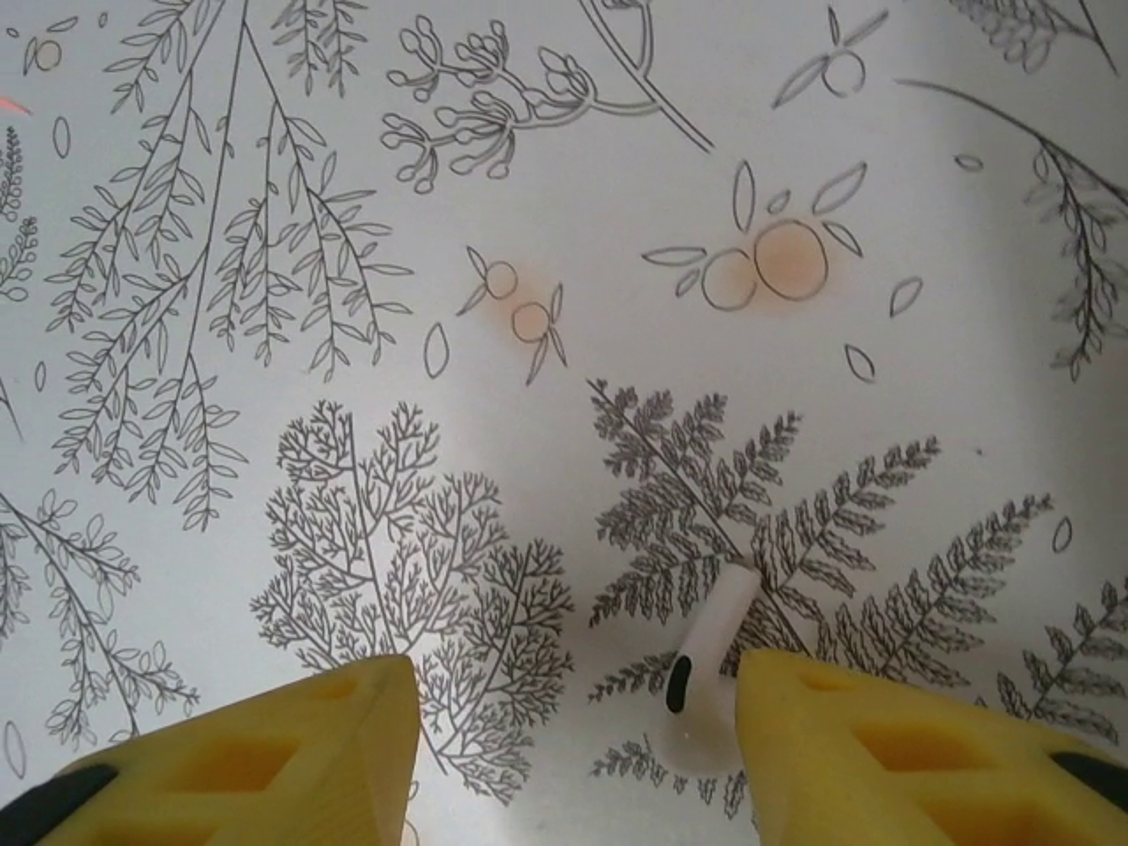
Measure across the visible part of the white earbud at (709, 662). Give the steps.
Real span ≈ 3.4 cm
Opposite edges: (697, 773), (721, 568)
Span in pixels = √((721 − 697)² + (773 − 568)²) = 206 px
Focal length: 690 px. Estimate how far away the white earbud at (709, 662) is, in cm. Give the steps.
Depth = focal length × real span ÷ span in pixels = 690 × 3.4 ÷ 206 = 11.4 cm
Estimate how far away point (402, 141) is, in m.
0.122
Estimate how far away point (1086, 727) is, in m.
0.102
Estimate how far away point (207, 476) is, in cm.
13.0
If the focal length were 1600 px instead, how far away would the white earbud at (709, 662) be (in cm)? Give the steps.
Depth = focal length × real span ÷ span in pixels = 1600 × 3.4 ÷ 206 = 26.4 cm
